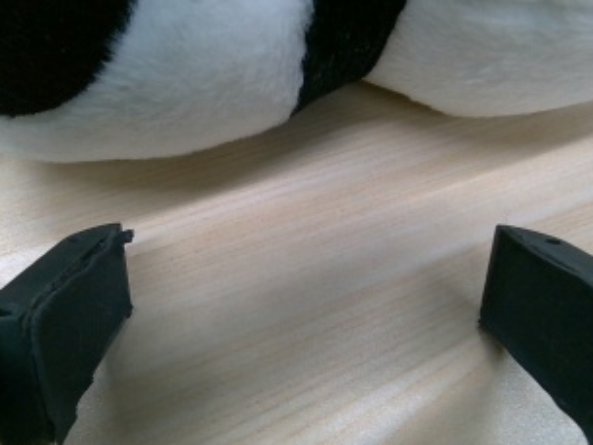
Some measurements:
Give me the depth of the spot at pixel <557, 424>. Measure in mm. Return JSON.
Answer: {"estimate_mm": 94}
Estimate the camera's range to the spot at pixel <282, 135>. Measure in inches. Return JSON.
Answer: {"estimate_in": 5.2}
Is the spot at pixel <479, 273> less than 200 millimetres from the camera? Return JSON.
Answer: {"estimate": true}
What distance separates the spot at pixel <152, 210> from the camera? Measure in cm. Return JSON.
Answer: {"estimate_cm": 11.5}
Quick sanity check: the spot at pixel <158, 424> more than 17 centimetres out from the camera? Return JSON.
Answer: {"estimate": false}
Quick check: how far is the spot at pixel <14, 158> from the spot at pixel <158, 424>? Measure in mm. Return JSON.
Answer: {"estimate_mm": 90}
